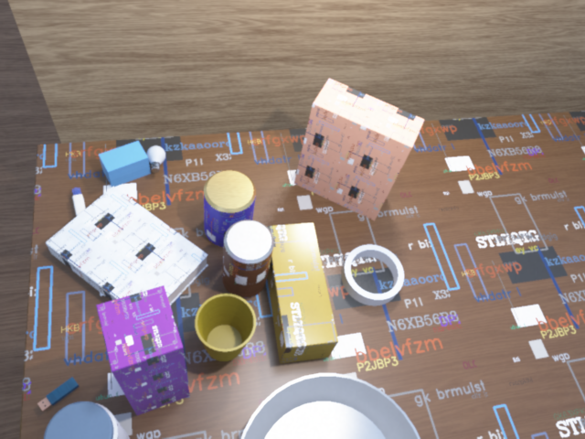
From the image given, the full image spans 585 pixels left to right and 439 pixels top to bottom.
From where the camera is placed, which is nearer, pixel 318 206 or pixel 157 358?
pixel 157 358

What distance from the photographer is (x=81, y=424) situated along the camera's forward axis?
0.520 meters

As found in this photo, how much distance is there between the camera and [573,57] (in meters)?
1.197

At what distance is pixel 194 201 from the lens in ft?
2.760

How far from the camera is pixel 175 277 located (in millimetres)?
731

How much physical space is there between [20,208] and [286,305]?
1274 mm

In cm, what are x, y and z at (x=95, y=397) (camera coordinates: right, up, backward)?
(-25.4, -22.9, -66.5)

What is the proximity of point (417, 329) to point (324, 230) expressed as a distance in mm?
214

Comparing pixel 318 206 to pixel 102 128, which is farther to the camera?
pixel 102 128

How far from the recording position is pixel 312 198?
2.877ft

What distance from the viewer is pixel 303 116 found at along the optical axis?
1.186m

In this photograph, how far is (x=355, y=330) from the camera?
29.95 inches

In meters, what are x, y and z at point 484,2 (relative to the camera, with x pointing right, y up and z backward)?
(0.378, 0.426, -1.005)

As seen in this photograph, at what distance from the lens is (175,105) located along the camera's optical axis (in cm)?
107.7

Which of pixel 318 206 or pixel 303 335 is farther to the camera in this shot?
pixel 318 206

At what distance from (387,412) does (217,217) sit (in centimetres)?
35.0

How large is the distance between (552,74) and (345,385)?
97.1cm
